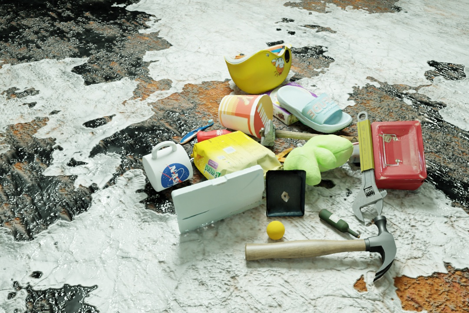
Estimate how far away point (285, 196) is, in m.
0.891
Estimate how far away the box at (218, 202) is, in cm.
85.7
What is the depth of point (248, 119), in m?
1.081
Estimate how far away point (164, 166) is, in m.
0.916
